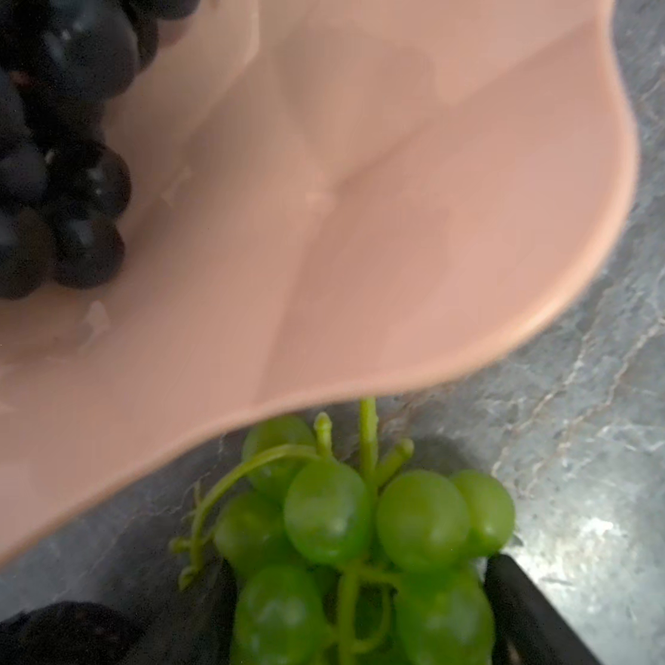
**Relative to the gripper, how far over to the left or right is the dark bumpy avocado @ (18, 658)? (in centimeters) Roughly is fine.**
It's 6 cm left.

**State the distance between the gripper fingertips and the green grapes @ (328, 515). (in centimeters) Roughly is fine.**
Around 3 cm, I'd say.

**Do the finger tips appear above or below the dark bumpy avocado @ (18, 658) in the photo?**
The finger tips appear above the dark bumpy avocado @ (18, 658) in the photo.

